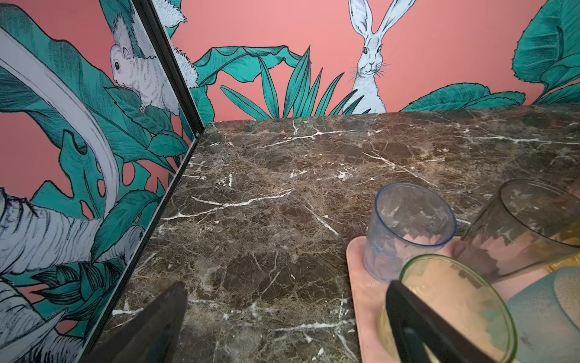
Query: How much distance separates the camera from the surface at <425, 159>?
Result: ~18.9in
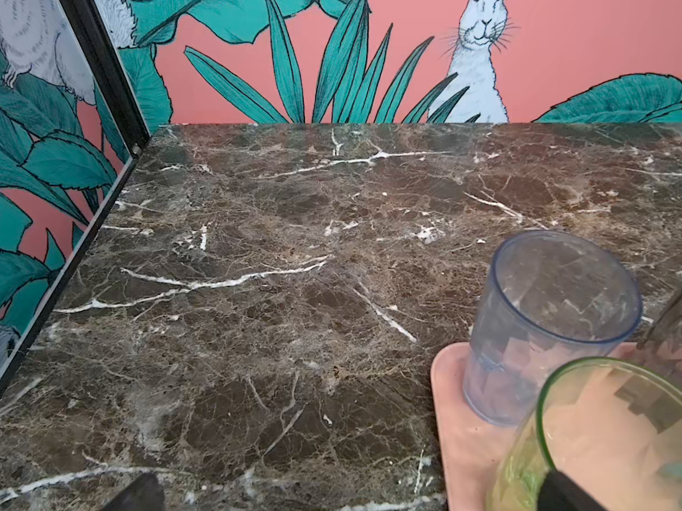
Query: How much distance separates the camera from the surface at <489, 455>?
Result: ~11.5in
